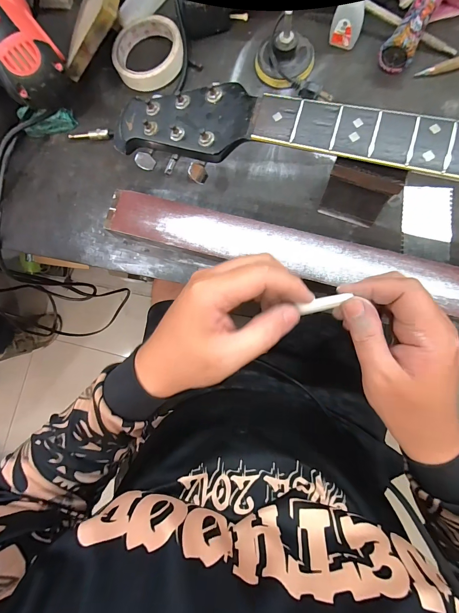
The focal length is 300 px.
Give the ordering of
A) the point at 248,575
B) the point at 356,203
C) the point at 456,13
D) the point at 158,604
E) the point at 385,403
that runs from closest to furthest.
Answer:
1. the point at 158,604
2. the point at 248,575
3. the point at 385,403
4. the point at 356,203
5. the point at 456,13

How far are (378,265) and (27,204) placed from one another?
44.3cm

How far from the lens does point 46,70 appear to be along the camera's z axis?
0.33 metres

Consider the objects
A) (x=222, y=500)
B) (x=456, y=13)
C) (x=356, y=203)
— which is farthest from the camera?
(x=456, y=13)

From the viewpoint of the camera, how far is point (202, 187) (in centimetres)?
37.1

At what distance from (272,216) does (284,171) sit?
5.9 centimetres

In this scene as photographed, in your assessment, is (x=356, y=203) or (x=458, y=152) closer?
(x=458, y=152)

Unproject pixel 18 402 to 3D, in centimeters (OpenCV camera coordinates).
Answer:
(-82.1, 37.3, 115.5)

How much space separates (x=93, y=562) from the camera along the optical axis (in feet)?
0.66

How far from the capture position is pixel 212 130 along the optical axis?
0.927 feet

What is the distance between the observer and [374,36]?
0.38 m

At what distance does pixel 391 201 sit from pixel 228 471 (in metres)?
0.35

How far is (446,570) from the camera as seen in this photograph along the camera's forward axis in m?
0.20

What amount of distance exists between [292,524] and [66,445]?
0.703ft

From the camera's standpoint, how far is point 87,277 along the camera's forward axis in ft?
4.02

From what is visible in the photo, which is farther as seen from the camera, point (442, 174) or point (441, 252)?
point (441, 252)

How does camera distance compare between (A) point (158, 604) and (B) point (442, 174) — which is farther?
(B) point (442, 174)

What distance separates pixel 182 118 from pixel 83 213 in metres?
0.18

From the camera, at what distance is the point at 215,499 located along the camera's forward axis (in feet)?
0.91

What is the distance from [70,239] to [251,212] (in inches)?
9.32

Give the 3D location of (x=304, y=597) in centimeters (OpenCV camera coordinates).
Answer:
(4.8, 18.7, 19.1)

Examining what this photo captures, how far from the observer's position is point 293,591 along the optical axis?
193 millimetres

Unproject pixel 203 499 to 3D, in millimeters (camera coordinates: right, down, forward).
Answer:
(-24, 182, 281)
